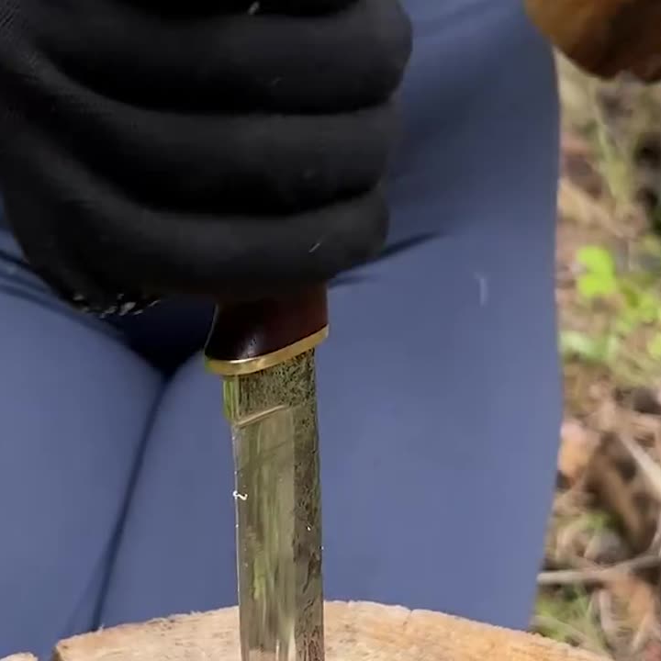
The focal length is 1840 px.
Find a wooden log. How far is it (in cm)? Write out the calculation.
Pixel: (338, 634)
Edge pixels: (9, 657), (601, 657)
Size in the image = 601 − 9 = 592 px
Actual size ≈ 18.3 cm
Depth = focal length × actual size ÷ size in the image = 1840 × 18.3 ÷ 592 = 56.9 cm
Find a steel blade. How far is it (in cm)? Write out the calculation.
Pixel: (277, 510)
Edge pixels: (273, 364), (282, 659)
Size in the image = √((282 − 273)² + (659 − 364)²) = 295 px
Actual size ≈ 7.5 cm
Depth = focal length × actual size ÷ size in the image = 1840 × 7.5 ÷ 295 = 46.8 cm
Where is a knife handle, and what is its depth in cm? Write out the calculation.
Pixel: (265, 331)
Edge pixels: (206, 354), (327, 308)
Size in the image = √((327 − 206)² + (354 − 308)²) = 129 px
Actual size ≈ 3.2 cm
Depth = focal length × actual size ÷ size in the image = 1840 × 3.2 ÷ 129 = 45.6 cm
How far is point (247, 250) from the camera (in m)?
0.438
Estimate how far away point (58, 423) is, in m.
0.645
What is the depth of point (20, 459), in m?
0.632
